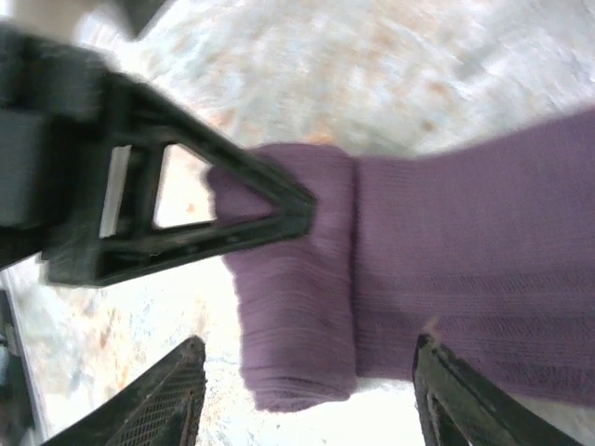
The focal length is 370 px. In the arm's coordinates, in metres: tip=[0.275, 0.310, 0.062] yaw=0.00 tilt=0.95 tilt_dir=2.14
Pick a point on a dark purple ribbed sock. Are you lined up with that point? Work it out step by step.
Dark purple ribbed sock: at (474, 241)
Spot straight below the gripper: (392, 350)
Offset right in the picture ≈ 0.033 m
Offset up in the picture ≈ 0.037 m
Picture right, in the arm's axes = (cos(yaw), sin(yaw)) = (cos(0.00), sin(0.00)) = (1.000, 0.000)
Picture up, in the arm's axes = (-sin(yaw), cos(yaw)) = (0.000, 1.000)
Move = offset right × picture right + offset up × picture up = 0.033 × (1.000, 0.000) + 0.037 × (0.000, 1.000) = (0.033, 0.037) m
Goal = tip + move = (0.275, 0.310) + (0.033, 0.037) = (0.308, 0.347) m
Distance to move = √(0.033² + 0.037²) = 0.050 m
Lined up (within 0.02 m)? 0.050 ≥ 0.02, so no
